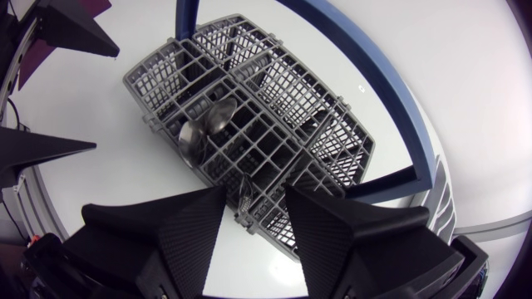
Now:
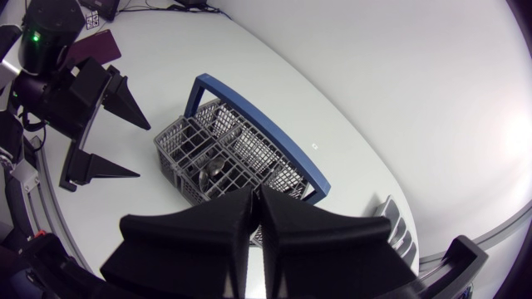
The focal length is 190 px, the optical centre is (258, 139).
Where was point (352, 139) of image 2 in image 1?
hidden
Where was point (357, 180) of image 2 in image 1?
hidden
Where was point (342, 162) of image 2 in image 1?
hidden
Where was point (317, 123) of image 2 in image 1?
hidden
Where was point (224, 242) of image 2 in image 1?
on the gripper
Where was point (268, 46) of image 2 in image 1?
out of view
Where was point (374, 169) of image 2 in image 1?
hidden
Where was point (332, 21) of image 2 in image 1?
out of view
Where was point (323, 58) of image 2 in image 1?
out of view
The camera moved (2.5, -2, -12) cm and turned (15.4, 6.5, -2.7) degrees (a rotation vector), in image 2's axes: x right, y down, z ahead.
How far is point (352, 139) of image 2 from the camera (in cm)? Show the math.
Same point in image 1: hidden, so can't triangulate
Depth by eye: about 64.0 cm
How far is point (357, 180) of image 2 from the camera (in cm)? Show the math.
Same point in image 1: hidden, so can't triangulate
Depth by eye: about 53.3 cm
